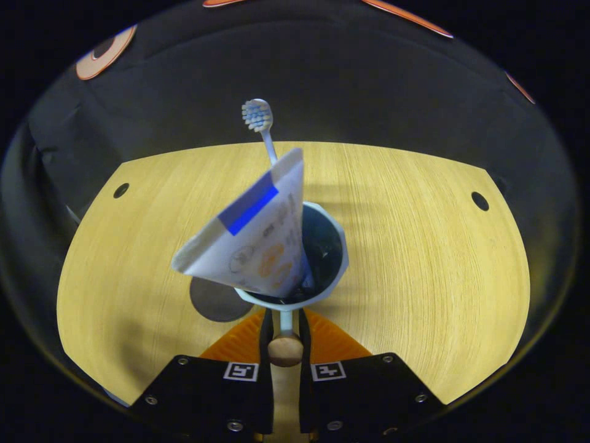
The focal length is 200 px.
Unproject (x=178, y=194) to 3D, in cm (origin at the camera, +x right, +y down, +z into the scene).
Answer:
(-20.6, -5.7, 30.4)

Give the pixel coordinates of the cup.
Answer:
[317, 247]

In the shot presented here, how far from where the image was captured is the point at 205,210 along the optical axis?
28.0 centimetres

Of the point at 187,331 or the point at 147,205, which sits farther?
the point at 147,205

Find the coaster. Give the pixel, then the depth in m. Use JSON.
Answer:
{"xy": [216, 301], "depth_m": 0.200}

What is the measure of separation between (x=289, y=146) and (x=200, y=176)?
0.179 m

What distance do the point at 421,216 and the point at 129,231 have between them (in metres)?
0.493

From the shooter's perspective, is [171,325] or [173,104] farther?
[173,104]

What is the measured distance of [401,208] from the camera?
0.263 meters

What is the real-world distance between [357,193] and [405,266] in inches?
5.35

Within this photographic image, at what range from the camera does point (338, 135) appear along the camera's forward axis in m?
0.332

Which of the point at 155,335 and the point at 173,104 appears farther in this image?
the point at 173,104

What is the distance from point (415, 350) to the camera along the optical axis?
153mm

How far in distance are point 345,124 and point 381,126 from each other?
0.068 meters

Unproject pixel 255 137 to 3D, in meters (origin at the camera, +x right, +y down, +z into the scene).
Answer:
(-0.076, -0.189, 0.353)

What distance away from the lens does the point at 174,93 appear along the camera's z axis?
9.43 inches

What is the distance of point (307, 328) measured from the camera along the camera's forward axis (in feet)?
0.357

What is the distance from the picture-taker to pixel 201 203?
0.288m

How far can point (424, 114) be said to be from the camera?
244 millimetres
